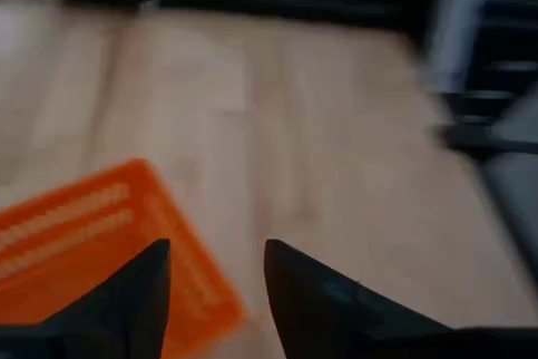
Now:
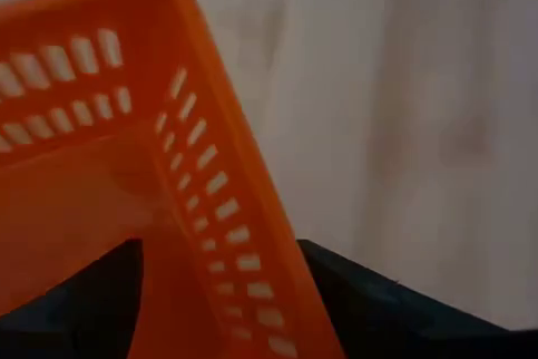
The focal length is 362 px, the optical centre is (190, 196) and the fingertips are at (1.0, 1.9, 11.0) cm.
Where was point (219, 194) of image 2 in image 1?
[183, 256]
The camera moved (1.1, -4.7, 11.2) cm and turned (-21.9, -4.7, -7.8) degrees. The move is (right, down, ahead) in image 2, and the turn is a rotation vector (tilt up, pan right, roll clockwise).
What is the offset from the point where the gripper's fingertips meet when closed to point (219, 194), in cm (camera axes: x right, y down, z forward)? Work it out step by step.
Same point in image 1: (183, 256)
Lens distortion: small
Corrected for the turn = (183, 256) rotated by (21.9, 4.7, 7.8) degrees = (215, 117)
Shift in y = 117 − 194 = -77 px
Pixels from centre = 117 − 196 = -79 px
Depth = (focal length × move down − pixels from centre × move ahead) ÷ shift = (362 × (-4.7) − (-79) × 11.2) ÷ (-77) = (-1701.4 − (-884.8)) ÷ (-77) = -816.6 ÷ (-77) = 10.6 cm
Right of the camera = (x − centre x) × depth ÷ focal length = (219 − 190) × 10.6 ÷ 362 = 0.8 cm
Down from the camera = (y − centre y) × depth ÷ focal length = (194 − 196) × 10.6 ÷ 362 = -0.1 cm
From the fingertips = (right, down, depth) − fingertips = (0.8, -0.1, 10.6) − (1.0, 1.9, 11.0) = (-0.2, -2.0, -0.4) cm
Between the fingers? no
